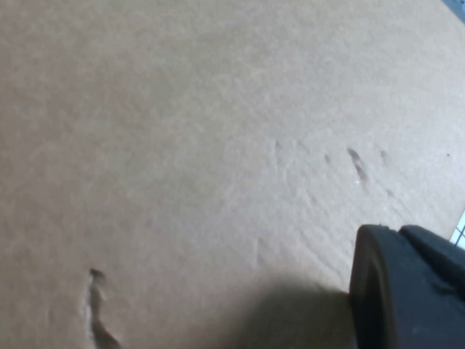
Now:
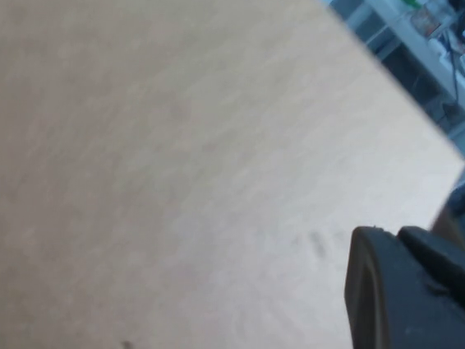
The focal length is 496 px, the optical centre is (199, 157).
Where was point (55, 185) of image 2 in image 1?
[139, 120]
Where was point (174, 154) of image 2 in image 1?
[267, 82]
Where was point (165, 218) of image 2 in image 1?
[270, 161]
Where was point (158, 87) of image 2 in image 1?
[237, 1]
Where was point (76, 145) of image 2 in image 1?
[156, 69]
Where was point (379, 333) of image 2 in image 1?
on the gripper
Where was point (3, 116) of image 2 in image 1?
[64, 31]
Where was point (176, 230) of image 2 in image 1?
[284, 176]
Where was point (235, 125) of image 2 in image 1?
[327, 48]
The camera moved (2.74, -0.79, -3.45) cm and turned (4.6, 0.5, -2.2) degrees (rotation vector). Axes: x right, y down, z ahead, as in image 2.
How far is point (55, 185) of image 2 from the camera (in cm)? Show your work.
Match in image 1: (139, 120)
Lens distortion: small
With the camera's turn undone = (139, 120) rotated by (-4.6, -0.5, 2.2) degrees = (135, 158)
Shift in x = 135 - 55 = 80 px
Pixels from centre = 135 - 199 = -64 px
Depth = (focal length * move right - pixels from centre * move ahead) / shift = (496 * 2.74 - (-64) * (-3.45)) / 80 = (1359.04 - 220.8) / 80 = 1138.24 / 80 = 14.2 cm
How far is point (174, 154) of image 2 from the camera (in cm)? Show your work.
Match in image 1: (267, 82)
Lens distortion: small
With the camera's turn undone = (267, 82) rotated by (-4.6, -0.5, 2.2) degrees = (264, 125)
Shift in x = 264 - 174 = 90 px
Pixels from centre = 264 - 199 = 65 px
Depth = (focal length * move right - pixels from centre * move ahead) / shift = (496 * 2.74 - 65 * (-3.45)) / 90 = (1359.04 - (-224.25)) / 90 = 1583.29 / 90 = 17.6 cm
